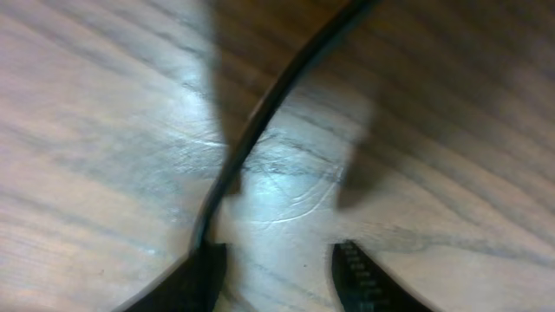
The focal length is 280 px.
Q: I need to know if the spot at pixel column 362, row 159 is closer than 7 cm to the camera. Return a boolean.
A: false
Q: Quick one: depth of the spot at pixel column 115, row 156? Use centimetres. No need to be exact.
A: 10 cm
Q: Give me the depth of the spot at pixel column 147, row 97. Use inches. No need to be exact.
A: 3 in
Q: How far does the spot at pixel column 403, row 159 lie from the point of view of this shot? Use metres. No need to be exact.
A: 0.09 m
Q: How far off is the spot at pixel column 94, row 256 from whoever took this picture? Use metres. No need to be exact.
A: 0.13 m
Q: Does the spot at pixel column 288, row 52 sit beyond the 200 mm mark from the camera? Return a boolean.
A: false
